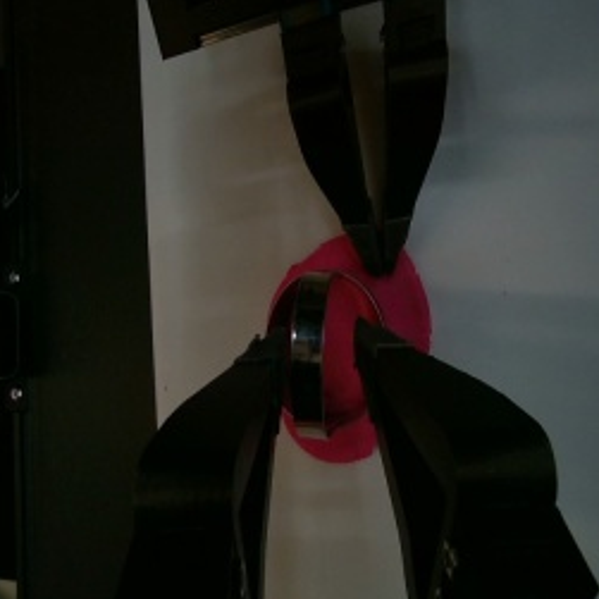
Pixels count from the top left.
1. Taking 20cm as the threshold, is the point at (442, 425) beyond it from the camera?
no
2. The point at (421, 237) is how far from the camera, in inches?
8.0
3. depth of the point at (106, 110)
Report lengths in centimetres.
24.8
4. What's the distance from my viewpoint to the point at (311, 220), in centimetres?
21.5
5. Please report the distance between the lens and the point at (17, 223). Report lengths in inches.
10.2
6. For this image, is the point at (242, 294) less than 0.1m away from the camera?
no
